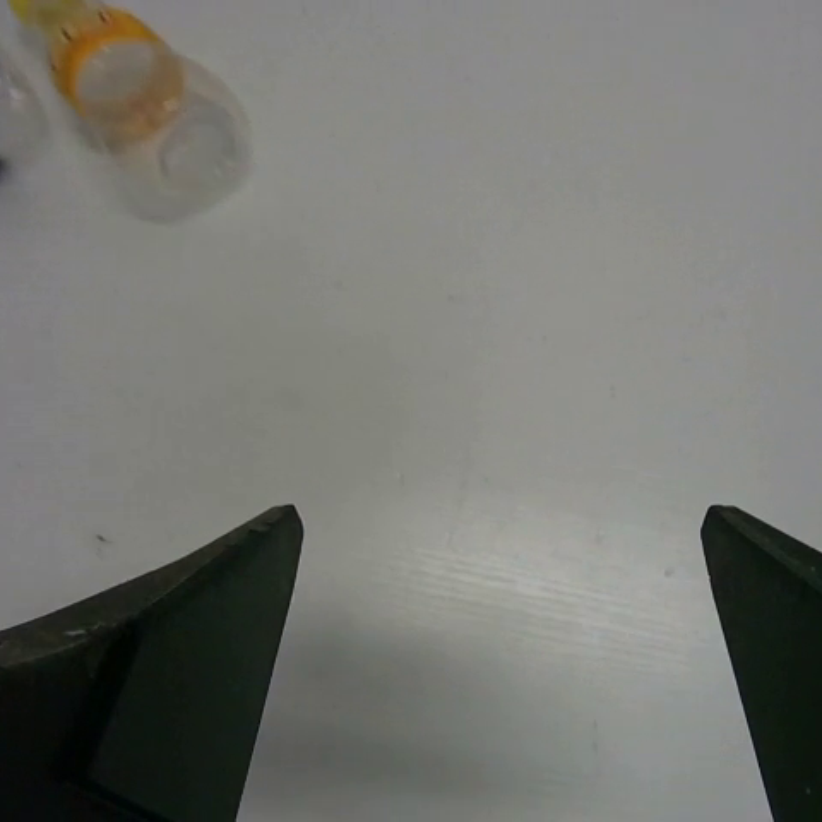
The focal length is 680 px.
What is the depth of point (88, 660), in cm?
7.5
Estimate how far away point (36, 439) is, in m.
0.313
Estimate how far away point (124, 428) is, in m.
0.320
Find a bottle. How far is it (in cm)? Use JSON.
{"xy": [170, 127], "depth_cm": 37.1}
